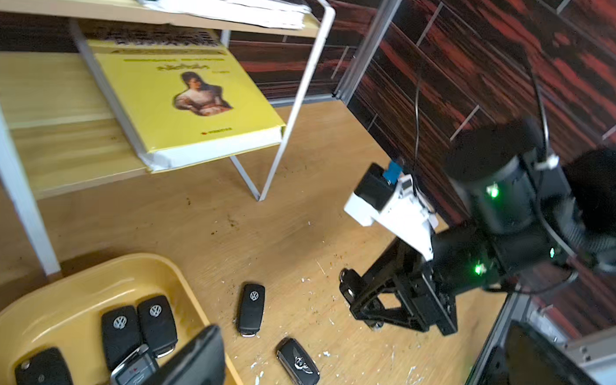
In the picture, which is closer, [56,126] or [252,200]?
[56,126]

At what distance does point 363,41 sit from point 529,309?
0.805 metres

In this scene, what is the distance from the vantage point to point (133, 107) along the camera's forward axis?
1.191ft

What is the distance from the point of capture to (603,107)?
1.573 feet

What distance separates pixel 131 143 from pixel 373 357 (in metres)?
0.454

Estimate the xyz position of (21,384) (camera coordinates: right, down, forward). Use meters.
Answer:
(-0.274, 0.174, 0.360)

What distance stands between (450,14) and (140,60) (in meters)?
0.650

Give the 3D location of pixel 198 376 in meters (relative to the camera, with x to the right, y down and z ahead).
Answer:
(-0.029, 0.047, 0.092)

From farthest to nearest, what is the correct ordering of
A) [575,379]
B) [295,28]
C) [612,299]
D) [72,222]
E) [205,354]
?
[612,299] → [72,222] → [295,28] → [205,354] → [575,379]

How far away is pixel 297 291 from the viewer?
1.709 feet

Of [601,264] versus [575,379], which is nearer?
[575,379]

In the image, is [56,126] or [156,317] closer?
[56,126]

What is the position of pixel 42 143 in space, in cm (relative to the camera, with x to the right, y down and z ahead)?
(-26.2, -4.9, 35.0)

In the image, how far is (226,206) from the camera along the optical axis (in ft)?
1.870

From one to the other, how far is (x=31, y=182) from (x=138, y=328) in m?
0.191

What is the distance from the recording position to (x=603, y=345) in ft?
1.150

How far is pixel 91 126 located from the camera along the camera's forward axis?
1.235 ft

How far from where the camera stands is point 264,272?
52.1 cm

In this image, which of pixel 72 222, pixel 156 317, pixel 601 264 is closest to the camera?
pixel 601 264

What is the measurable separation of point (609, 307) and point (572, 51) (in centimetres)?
53.2

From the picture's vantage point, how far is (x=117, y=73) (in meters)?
0.385

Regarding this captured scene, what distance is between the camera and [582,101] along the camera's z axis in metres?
0.503

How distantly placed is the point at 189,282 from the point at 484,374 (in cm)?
53.7
